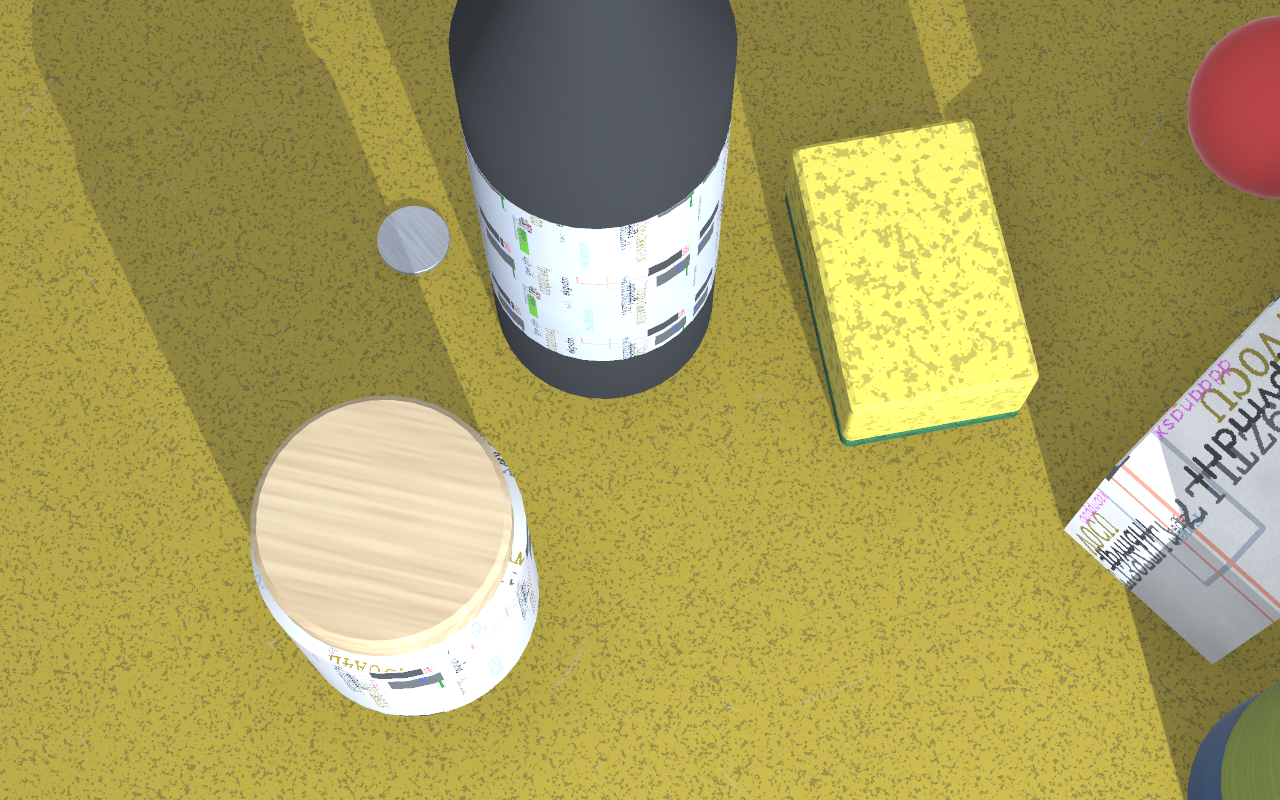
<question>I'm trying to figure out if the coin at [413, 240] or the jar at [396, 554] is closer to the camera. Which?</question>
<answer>jar</answer>
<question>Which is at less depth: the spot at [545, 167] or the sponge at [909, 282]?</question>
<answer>spot at [545, 167]</answer>
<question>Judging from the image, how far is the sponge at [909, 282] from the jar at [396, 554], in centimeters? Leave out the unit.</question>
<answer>20.2</answer>
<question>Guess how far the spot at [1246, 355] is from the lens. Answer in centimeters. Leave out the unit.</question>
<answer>61.7</answer>
